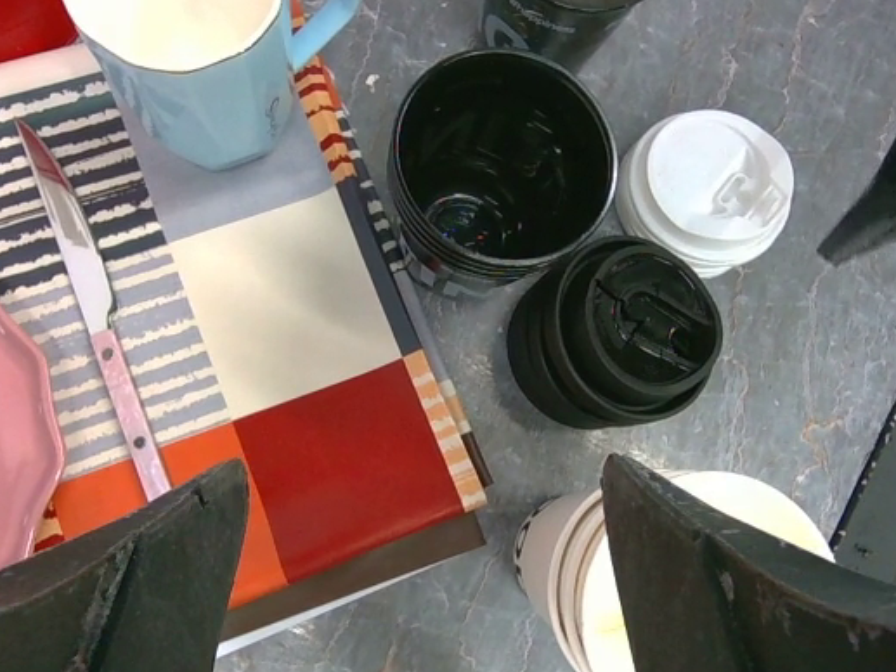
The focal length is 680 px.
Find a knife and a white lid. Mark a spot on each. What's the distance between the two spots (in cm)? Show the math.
Knife: pixel (80, 253), depth ≈ 33.8 cm
White lid: pixel (720, 175), depth ≈ 35.7 cm
Gap across the image ≈ 33.1 cm
Depth gap = 35.7 - 33.8 = 1.9 cm
Straight-line distance = sqrt(gap across the image^2 + depth gap^2) = sqrt(33.1^2 + 1.9^2) = 33.2 cm
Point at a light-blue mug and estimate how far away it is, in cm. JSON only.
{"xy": [219, 115], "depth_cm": 28.3}
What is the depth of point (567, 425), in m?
0.36
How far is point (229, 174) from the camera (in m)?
0.35
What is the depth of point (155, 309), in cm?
34.2
